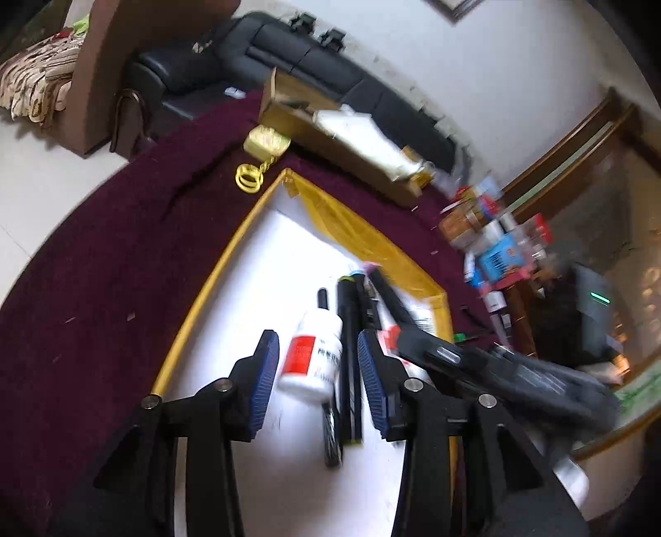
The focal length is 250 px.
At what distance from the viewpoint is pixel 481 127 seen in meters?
1.266

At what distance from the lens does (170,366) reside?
8.6 cm

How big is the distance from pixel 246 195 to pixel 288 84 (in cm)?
31.5

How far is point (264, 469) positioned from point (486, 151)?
6.644 ft

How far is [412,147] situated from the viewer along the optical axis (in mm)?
1315

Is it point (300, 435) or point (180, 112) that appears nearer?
point (300, 435)

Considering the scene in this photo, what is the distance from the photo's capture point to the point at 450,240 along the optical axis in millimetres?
495

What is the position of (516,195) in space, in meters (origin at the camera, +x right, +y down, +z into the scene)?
(1.374, -0.531, 1.309)

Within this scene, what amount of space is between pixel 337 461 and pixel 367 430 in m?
0.039

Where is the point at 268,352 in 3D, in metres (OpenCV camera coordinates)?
(-0.019, 0.031, 0.095)

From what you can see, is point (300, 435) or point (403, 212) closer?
point (300, 435)

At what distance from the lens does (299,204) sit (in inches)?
8.70

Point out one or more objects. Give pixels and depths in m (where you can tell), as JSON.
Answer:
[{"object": "gold-rimmed tray", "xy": [198, 318]}, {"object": "white pill bottle", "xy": [312, 357], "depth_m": 0.139}]

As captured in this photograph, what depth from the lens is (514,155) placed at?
1.315 metres

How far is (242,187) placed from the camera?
21.9cm

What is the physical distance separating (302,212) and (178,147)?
0.443 ft

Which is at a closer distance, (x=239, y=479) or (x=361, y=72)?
(x=239, y=479)

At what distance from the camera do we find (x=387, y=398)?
0.073 meters
